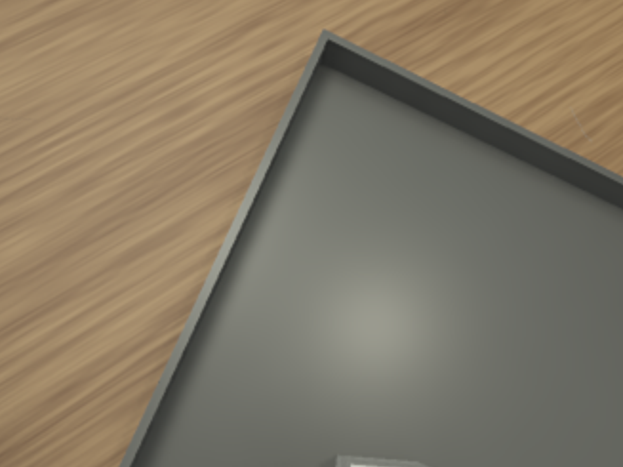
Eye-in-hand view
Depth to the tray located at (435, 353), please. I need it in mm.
I'd estimate 236 millimeters.
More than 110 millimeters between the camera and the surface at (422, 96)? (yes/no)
yes
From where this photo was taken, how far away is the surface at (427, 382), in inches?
9.2 inches.
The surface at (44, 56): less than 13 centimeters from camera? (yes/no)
no
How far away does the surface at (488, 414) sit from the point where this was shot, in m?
Around 0.234 meters.
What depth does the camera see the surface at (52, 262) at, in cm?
Roughly 23.2 centimeters.
